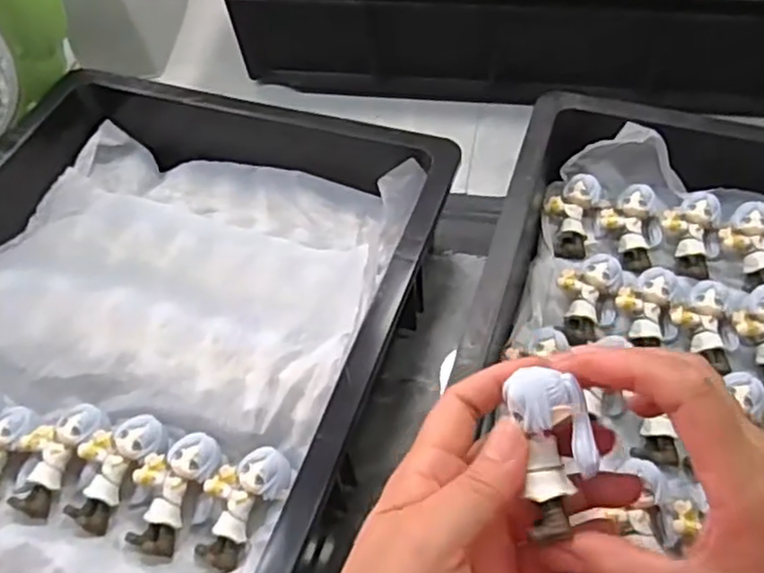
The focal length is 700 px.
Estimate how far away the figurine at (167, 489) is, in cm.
38.3
